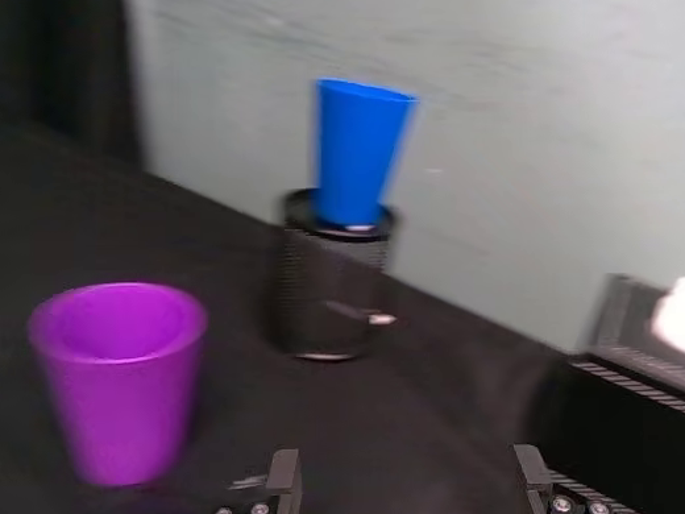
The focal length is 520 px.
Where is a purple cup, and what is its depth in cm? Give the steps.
Position in the image: (119, 345)
Edges: (103, 284), (167, 466)
Size in pixels = sqrt((167 - 103)^2 + (466 - 284)^2) = 193 px
Physical size ≈ 9.2 cm
Depth = focal length * physical size / size in pixels = 520 * 9.2 / 193 = 24.8 cm
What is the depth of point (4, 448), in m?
0.250
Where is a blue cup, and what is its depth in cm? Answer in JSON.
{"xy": [361, 116], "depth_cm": 29.5}
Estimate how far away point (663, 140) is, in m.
0.568
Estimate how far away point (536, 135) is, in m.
0.638
